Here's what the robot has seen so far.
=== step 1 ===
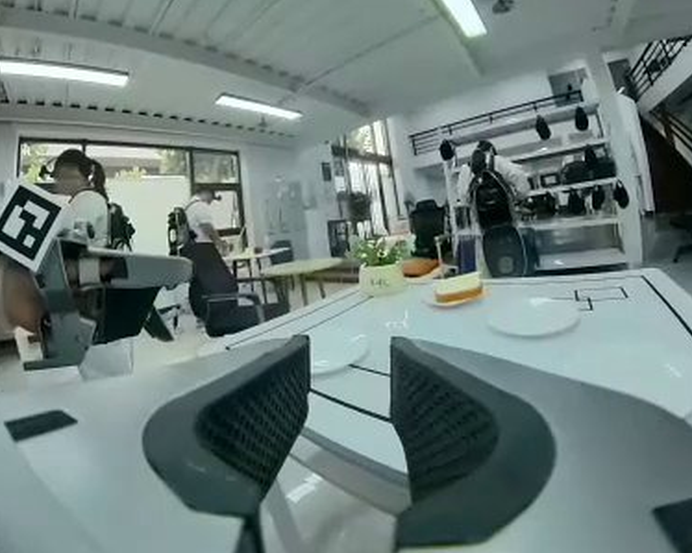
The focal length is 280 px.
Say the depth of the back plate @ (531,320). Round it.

0.4 m

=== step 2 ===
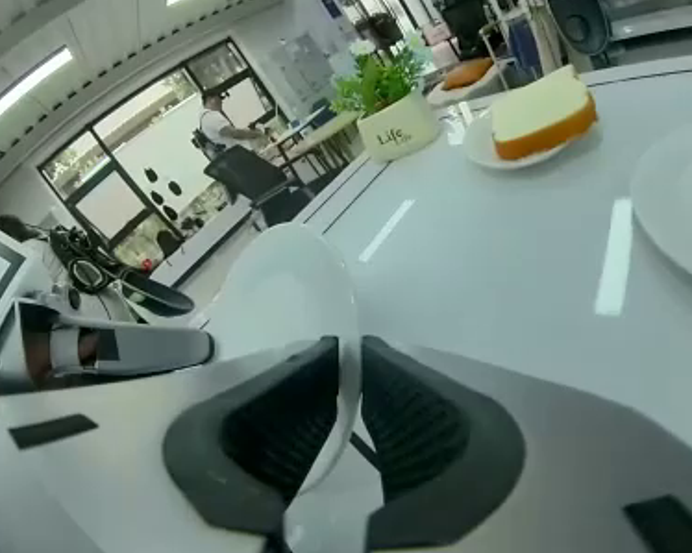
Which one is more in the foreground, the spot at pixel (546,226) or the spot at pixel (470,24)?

the spot at pixel (546,226)

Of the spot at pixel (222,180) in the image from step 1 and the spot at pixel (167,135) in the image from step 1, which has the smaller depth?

the spot at pixel (167,135) in the image from step 1

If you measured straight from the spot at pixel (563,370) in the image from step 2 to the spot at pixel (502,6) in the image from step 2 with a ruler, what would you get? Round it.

3.5 m

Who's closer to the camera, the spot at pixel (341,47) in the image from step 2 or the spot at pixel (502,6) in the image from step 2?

the spot at pixel (502,6) in the image from step 2

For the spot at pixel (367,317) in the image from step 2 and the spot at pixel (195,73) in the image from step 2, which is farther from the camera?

the spot at pixel (195,73) in the image from step 2

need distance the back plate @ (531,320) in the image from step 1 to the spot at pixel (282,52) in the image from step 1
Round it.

3.2 m

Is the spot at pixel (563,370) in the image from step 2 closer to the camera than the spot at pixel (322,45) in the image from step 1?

yep

